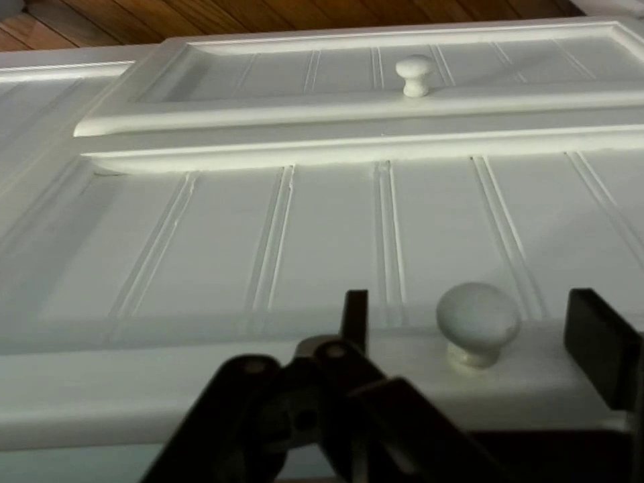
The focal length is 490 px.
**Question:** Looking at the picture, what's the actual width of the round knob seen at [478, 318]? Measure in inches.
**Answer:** Around 1.0 inches, I'd say.

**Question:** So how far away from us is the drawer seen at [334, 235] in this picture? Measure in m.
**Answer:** Looks like 0.245 metres.

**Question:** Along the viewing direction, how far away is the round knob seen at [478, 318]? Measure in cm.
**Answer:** That's 16.2 centimetres.

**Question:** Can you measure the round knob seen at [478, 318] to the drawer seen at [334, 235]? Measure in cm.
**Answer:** Roughly 10.4 centimetres in a straight line.

